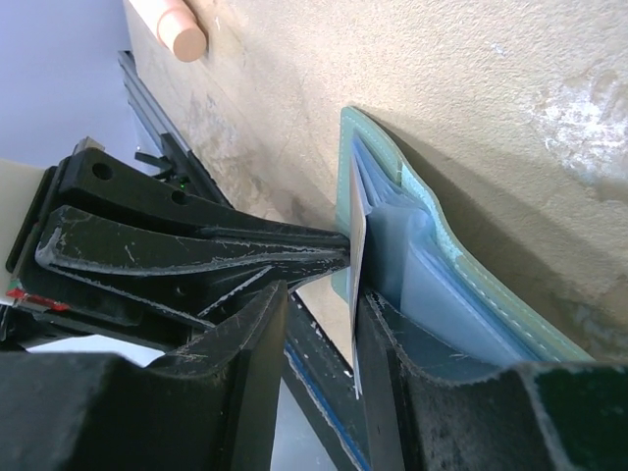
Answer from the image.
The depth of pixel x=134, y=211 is 156 mm.
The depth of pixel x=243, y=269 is 174 mm.
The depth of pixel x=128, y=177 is 160 mm.
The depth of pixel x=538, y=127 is 100 mm.
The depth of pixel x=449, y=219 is 135 mm.
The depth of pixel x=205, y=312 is 184 mm.
